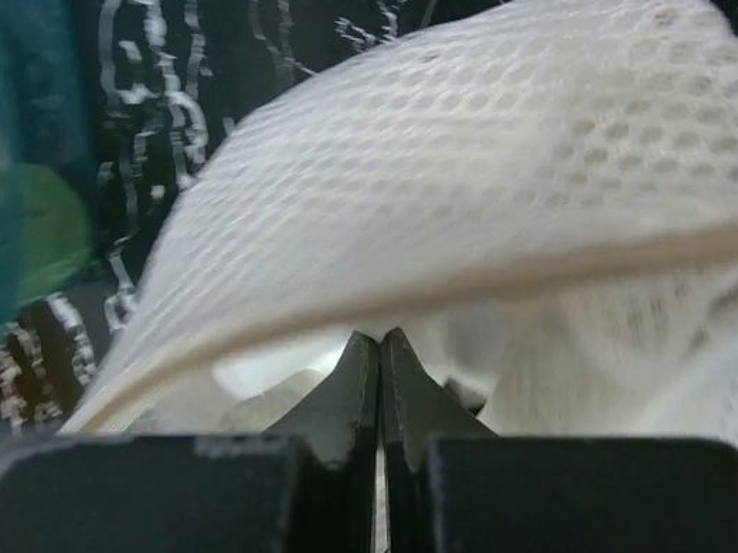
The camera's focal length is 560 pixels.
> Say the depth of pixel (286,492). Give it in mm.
34 millimeters
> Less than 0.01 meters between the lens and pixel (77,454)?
no
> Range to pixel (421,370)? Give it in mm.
108 millimeters
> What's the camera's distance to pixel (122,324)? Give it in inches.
12.6 inches
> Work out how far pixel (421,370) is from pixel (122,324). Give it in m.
0.261 meters
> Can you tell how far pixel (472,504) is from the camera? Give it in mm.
31 millimeters
